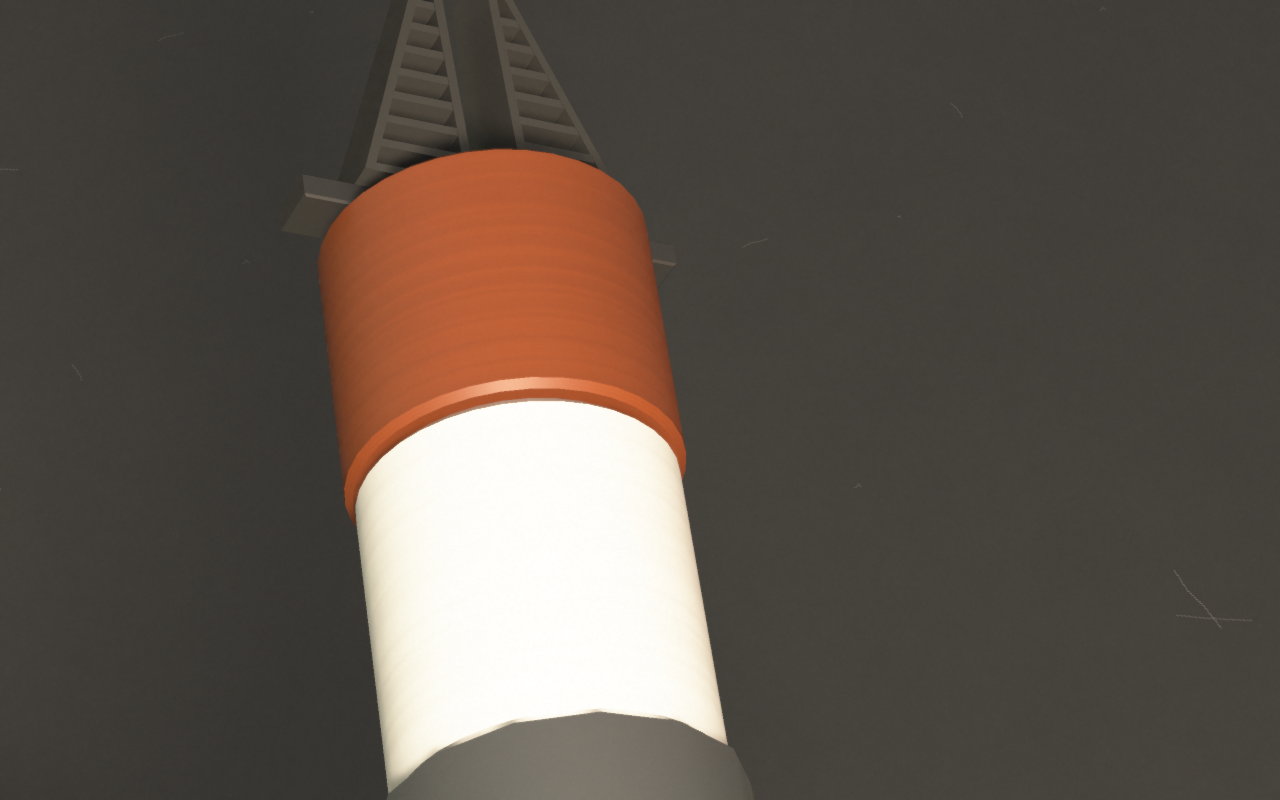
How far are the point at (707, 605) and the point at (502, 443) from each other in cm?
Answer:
119
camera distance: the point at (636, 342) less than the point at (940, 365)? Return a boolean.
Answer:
True
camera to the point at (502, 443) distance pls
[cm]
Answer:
85
